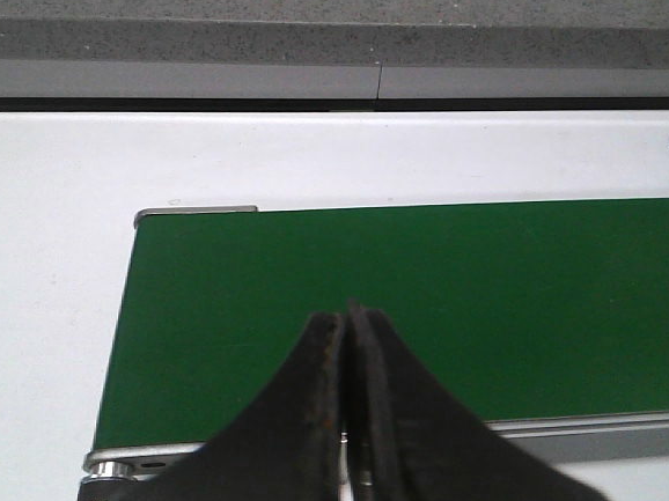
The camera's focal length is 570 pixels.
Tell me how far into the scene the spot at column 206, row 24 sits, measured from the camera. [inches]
18.3 inches.
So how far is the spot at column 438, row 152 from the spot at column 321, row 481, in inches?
18.8 inches.
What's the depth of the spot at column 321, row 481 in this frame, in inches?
2.5 inches.
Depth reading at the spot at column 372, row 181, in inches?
19.4 inches.
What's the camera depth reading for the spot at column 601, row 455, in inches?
13.3 inches.
